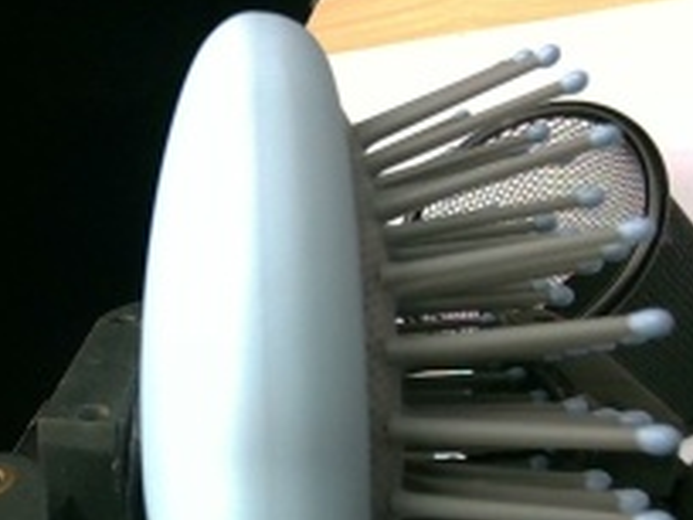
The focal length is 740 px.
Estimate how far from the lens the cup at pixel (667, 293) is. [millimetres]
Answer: 222
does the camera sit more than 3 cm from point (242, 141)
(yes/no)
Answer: yes
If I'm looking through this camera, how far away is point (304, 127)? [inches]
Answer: 2.7
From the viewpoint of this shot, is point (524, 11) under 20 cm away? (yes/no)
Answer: no
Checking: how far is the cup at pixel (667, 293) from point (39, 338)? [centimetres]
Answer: 111.2
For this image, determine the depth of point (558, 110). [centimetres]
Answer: 24.5
